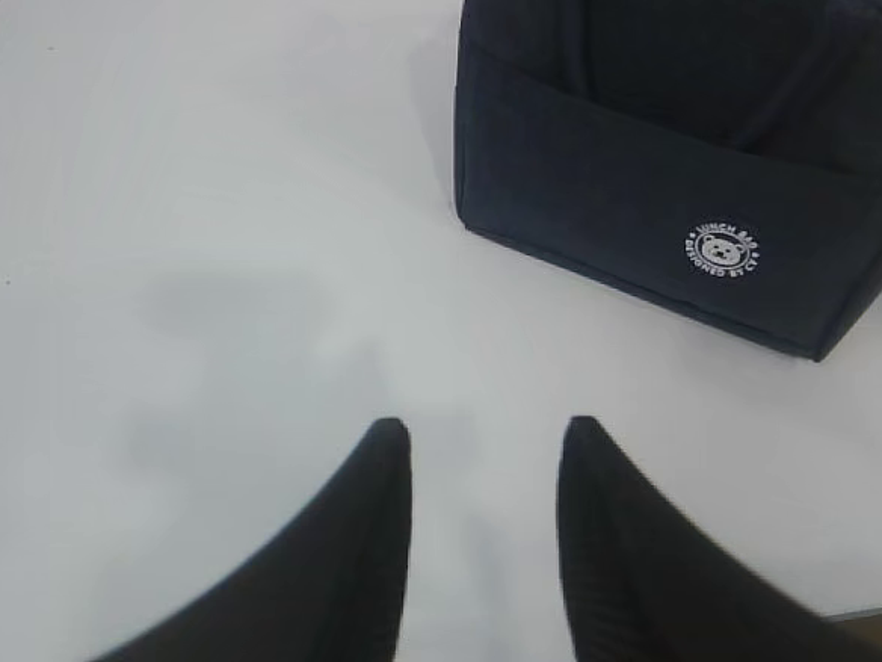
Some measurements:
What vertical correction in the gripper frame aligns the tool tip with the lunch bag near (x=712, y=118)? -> up 2.5 cm
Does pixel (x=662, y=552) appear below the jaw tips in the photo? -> yes
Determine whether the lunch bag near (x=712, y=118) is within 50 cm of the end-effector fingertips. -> yes
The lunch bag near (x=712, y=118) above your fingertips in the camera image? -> yes
